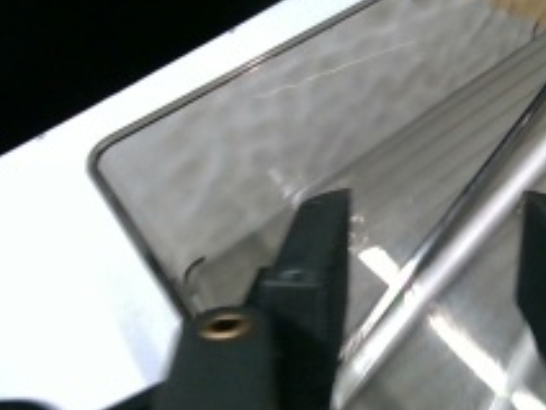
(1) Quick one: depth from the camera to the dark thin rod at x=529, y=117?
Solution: 250 millimeters
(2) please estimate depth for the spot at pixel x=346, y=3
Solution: 348 millimeters
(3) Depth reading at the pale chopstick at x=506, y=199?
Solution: 227 millimeters
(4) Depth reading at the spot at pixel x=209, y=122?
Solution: 209 millimeters
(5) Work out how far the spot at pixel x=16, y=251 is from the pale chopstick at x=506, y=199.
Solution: 224 millimeters
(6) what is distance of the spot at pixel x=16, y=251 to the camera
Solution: 285 millimeters
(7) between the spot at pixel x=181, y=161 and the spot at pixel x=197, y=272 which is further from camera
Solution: the spot at pixel x=197, y=272
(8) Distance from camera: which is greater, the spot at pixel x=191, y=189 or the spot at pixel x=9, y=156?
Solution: the spot at pixel x=9, y=156
